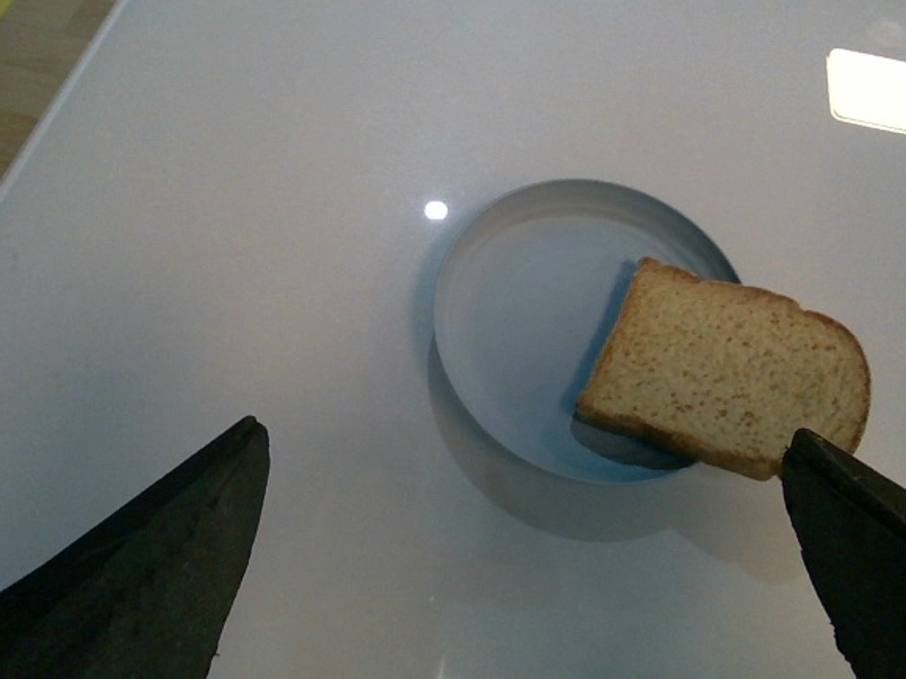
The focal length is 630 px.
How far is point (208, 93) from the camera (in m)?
0.47
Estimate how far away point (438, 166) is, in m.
0.45
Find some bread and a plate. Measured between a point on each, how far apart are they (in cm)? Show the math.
Bread: at (711, 370), depth ≈ 34.8 cm
Plate: at (534, 279), depth ≈ 40.4 cm
Gap in the image plane ≈ 10.7 cm
Depth gap = 40.4 − 34.8 = 5.6 cm
Total distance = √(gap in the image plane² + depth gap²) = √(10.7² + 5.6²) = 12.1 cm
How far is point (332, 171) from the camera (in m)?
0.44
